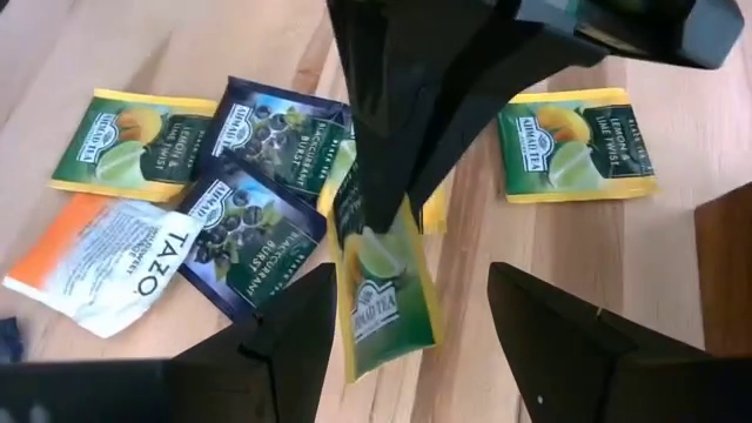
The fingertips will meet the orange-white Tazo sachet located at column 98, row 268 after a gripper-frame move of 15 cm to the left, 3 cm down and 7 cm forward.
